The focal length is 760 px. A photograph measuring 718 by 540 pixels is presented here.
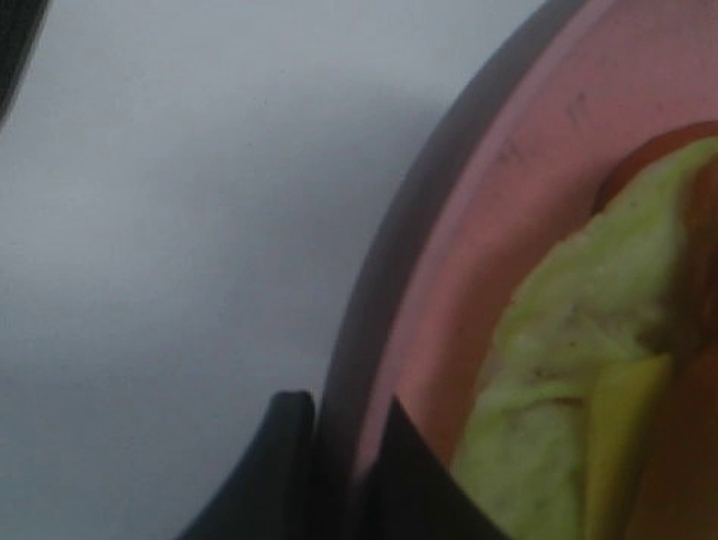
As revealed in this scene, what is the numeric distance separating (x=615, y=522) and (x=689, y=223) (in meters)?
0.047

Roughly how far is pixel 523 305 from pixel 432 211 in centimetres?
3.5

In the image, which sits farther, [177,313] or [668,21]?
[177,313]

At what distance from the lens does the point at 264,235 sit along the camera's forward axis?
26.0 centimetres

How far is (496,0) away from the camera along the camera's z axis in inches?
11.21

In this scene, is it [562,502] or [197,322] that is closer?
[562,502]

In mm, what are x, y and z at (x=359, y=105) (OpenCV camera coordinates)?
(0, -58, 266)

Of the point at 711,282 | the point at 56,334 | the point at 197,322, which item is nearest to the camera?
the point at 711,282

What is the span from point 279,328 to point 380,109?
0.284 feet

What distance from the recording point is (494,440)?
0.394 ft

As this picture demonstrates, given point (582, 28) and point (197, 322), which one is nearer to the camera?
point (582, 28)

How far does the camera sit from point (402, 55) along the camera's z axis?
0.270 metres

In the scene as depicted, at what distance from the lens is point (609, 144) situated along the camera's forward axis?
0.416ft

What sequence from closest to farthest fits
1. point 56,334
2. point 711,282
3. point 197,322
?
point 711,282 → point 56,334 → point 197,322

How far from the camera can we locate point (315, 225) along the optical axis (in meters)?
0.269

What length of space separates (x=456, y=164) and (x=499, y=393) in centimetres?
4.3

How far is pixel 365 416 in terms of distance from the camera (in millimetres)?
92

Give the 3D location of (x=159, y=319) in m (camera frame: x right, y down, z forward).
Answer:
(-0.066, 0.016, 0.248)

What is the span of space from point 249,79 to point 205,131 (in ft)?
0.073

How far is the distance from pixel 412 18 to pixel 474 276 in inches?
6.76

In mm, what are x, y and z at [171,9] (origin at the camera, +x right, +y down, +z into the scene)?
(-57, -79, 227)

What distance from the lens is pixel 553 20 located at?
99 millimetres

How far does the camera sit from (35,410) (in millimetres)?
233
